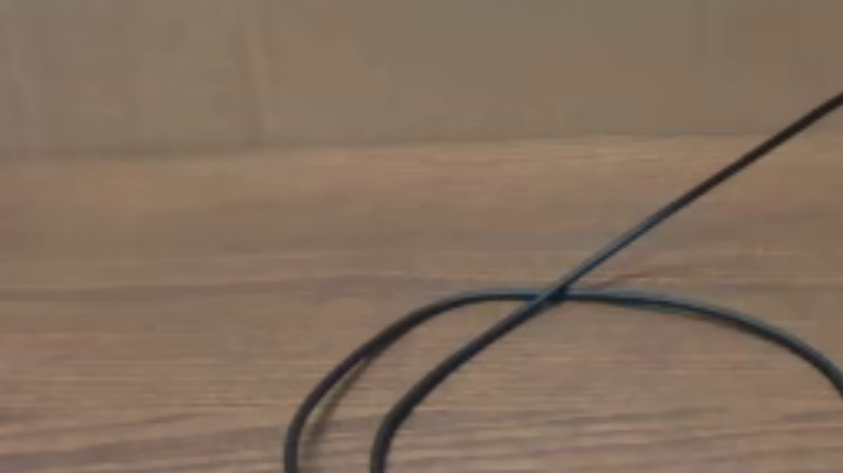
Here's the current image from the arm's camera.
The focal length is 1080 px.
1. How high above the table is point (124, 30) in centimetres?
7.5
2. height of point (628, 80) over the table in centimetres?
3.4
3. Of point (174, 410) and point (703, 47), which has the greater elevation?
point (703, 47)
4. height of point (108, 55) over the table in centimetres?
6.0
